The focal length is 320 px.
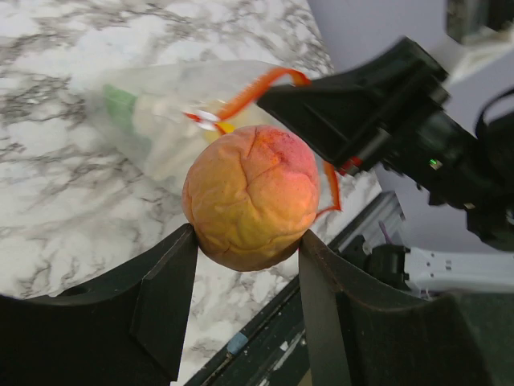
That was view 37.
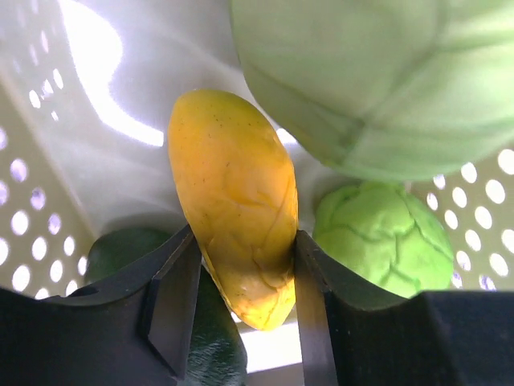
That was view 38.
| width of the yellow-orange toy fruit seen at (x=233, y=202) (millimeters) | 43 |
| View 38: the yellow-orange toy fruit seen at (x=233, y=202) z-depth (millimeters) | 111 |
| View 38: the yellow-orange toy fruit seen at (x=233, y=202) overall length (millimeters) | 105 |
